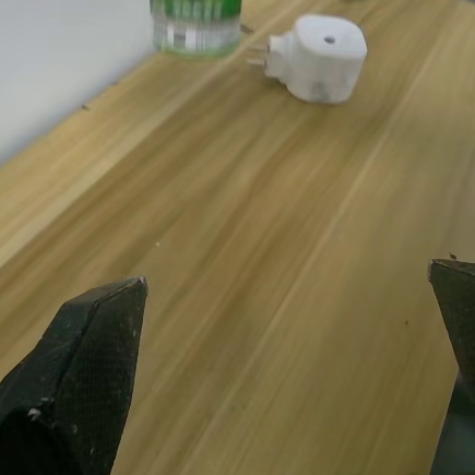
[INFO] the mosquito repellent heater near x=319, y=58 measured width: 7.9 centimetres
